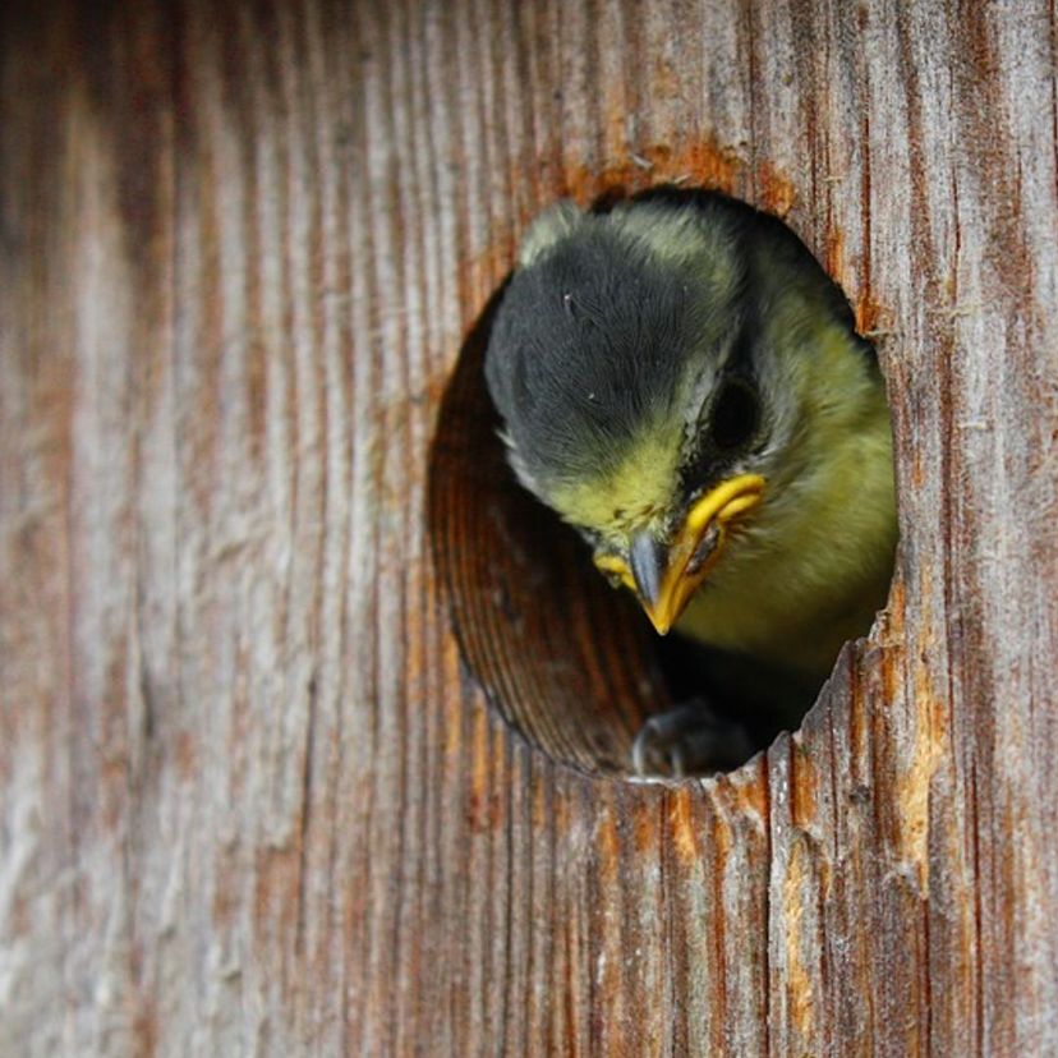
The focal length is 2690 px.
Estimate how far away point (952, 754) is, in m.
0.13
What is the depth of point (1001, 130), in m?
0.13
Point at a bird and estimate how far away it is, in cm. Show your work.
Location: (704, 441)
Edge pixels: (615, 199), (801, 711)
Apparent size = √((801 - 615)² + (711 - 199)²) = 545 px
Real size ≈ 3.2 cm
Distance from the camera = focal length · real size / apparent size = 2690 · 3.2 / 545 = 15.8 cm
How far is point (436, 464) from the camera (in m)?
0.16
